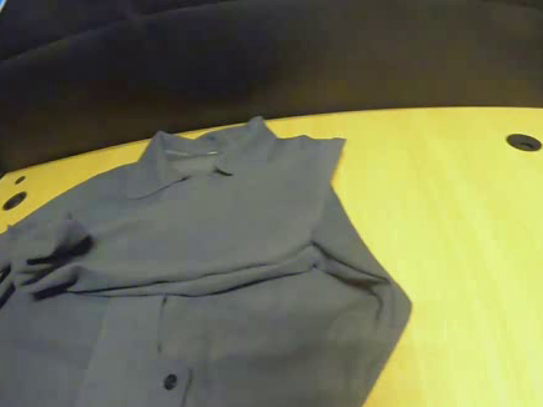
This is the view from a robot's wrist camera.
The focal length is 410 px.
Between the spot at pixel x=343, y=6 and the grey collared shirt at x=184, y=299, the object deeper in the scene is the spot at pixel x=343, y=6.
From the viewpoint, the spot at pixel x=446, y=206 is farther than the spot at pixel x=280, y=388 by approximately 0.155 m.
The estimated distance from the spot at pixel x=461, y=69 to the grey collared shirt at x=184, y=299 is 0.534 m.
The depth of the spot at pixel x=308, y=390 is 0.238 m.
